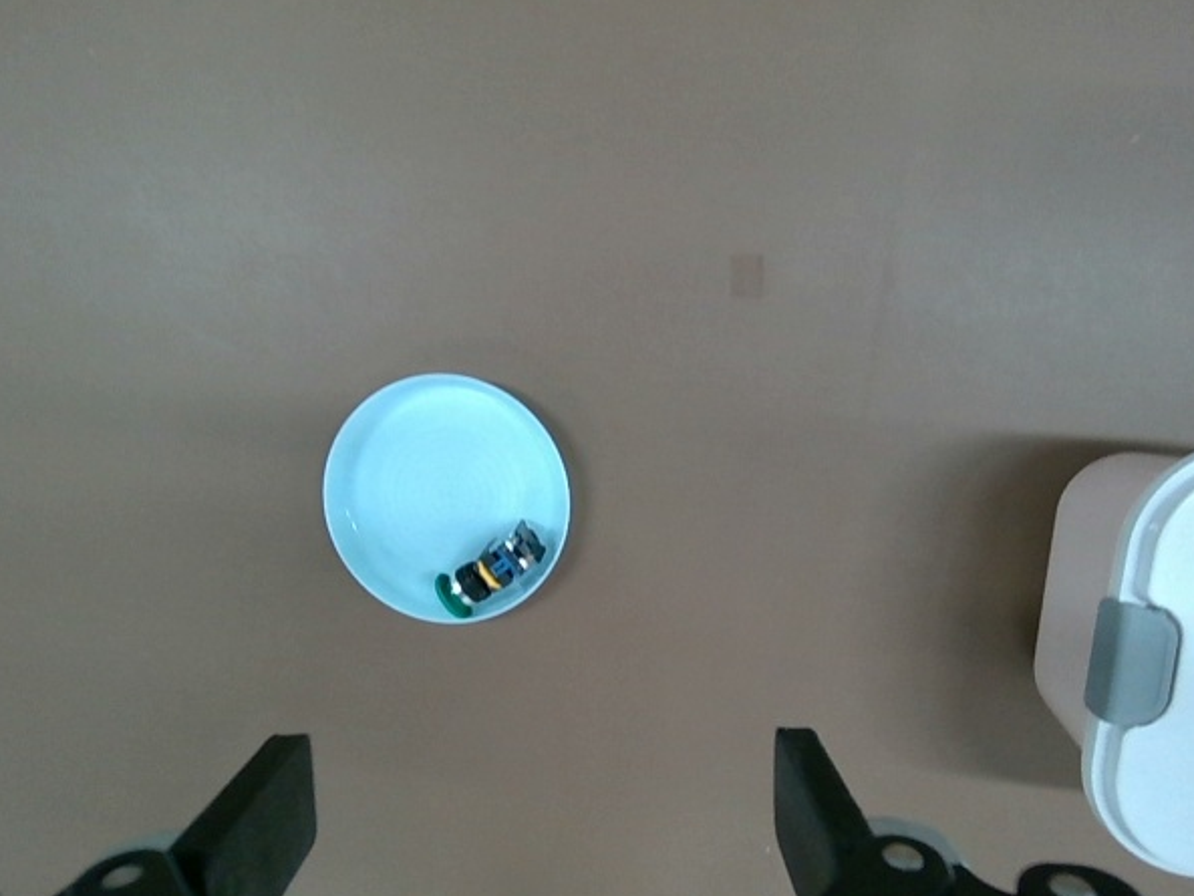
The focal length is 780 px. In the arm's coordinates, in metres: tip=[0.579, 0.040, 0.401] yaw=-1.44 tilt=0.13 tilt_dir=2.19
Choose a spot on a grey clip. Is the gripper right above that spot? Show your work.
Grey clip: at (1136, 637)
Where the gripper would land: (647, 452)
Error right in the picture: about 0.256 m
Error up in the picture: about -0.072 m
Picture right, in the arm's axes = (cos(yaw), sin(yaw)) = (cos(-1.44), sin(-1.44)) = (0.130, -0.991)
Picture up, in the arm's axes = (-sin(yaw), cos(yaw)) = (0.991, 0.130)
Move = error right * picture right + error up * picture up = 0.256 * (0.130, -0.991) + (-0.072) * (0.991, 0.130) = (-0.038, -0.263) m
New position = tip + move = (0.579, 0.040) + (-0.038, -0.263) = (0.541, -0.223) m
Length of the move = sqrt((-0.038)^2 + (-0.263)^2) = 0.266 m
Lined up (within 0.02 m)? 0.266 >= 0.02, so no
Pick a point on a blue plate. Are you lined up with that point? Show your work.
Blue plate: at (441, 460)
Where the gripper would land: (647, 452)
Error right in the picture: about -0.152 m
Error up in the picture: about -0.003 m
Picture right, in the arm's axes = (cos(yaw), sin(yaw)) = (cos(-1.44), sin(-1.44)) = (0.130, -0.991)
Picture up, in the arm's axes = (-sin(yaw), cos(yaw)) = (0.991, 0.130)
Move = error right * picture right + error up * picture up = -0.152 * (0.130, -0.991) + (-0.003) * (0.991, 0.130) = (-0.023, 0.150) m
New position = tip + move = (0.579, 0.040) + (-0.023, 0.150) = (0.556, 0.190) m
Length of the move = sqrt((-0.023)^2 + 0.150^2) = 0.152 m
Lined up (within 0.02 m)? 0.152 >= 0.02, so no
